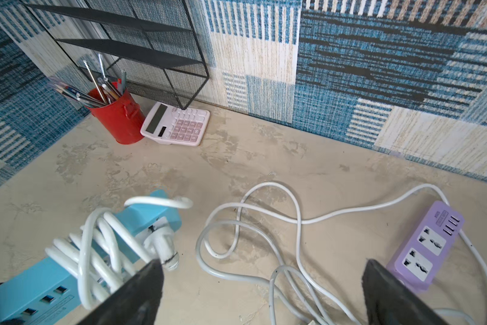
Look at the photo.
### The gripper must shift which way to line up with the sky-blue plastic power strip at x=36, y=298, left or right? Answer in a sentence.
For alignment with the sky-blue plastic power strip at x=36, y=298, the direction of travel is left.

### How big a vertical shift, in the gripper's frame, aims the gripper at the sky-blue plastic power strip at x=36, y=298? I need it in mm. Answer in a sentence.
Relative to where the jaws point in the wrist view, the sky-blue plastic power strip at x=36, y=298 is 83 millimetres down.

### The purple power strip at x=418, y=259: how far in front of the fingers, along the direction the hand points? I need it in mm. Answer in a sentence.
Along the gripper's pointing direction, the purple power strip at x=418, y=259 lies ahead of the fingertips by 164 millimetres.

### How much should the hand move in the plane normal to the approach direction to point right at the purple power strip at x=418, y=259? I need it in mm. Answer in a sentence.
In the gripper's frame, pointing the fingers straight at the purple power strip at x=418, y=259 calls for a shift of 244 millimetres to the right and 192 millimetres down.

